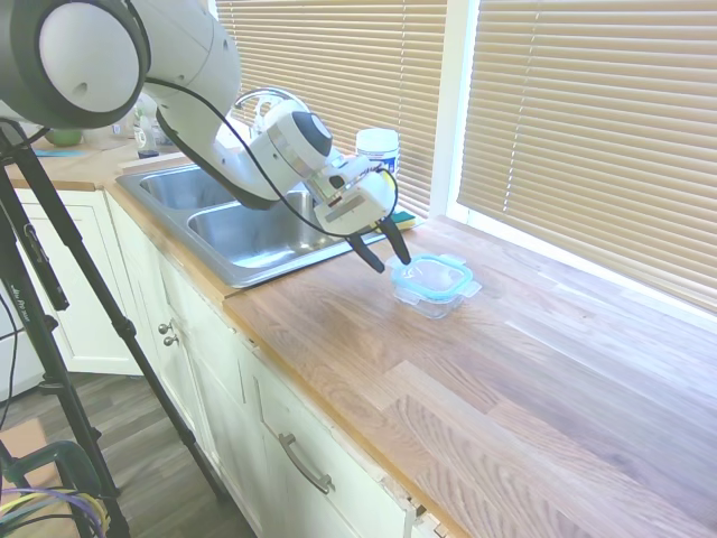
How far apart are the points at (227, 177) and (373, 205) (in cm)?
23.6
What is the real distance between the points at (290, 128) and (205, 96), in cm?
18.5
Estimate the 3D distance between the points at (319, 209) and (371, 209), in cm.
14.2
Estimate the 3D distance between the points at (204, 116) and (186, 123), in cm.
2.5
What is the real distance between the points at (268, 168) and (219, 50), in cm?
22.1
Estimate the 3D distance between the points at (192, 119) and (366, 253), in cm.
42.9
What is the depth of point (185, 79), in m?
0.451
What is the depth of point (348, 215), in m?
0.801
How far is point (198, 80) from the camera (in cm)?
46.0
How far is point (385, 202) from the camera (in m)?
0.726
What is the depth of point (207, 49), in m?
0.449
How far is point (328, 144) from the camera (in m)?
0.682
